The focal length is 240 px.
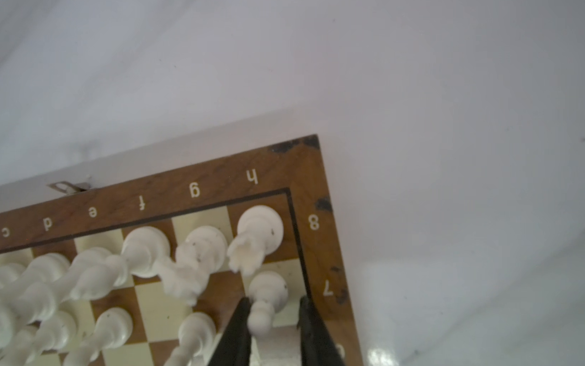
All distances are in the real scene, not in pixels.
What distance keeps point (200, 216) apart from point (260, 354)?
61 mm

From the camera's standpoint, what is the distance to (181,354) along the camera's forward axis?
0.087m

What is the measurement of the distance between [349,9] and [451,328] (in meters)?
0.136

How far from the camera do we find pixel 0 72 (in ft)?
0.368

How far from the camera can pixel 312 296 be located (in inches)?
3.91

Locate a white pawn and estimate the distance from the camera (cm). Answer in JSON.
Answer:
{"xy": [268, 288], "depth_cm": 9.2}

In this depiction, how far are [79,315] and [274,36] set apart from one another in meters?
0.152

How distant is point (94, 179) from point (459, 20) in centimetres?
17.9

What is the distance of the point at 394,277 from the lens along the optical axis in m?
0.112

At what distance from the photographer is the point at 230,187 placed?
97mm

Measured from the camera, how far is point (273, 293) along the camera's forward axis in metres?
0.091

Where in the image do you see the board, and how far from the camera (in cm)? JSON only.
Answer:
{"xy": [313, 165], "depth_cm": 9.3}

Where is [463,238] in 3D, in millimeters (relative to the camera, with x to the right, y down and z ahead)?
(71, 22, 108)

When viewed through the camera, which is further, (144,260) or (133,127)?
(133,127)

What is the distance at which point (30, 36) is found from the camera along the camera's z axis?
109 millimetres

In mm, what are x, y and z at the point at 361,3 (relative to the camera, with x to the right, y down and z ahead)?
(28, -70, 99)

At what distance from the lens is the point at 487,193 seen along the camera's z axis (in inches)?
4.14
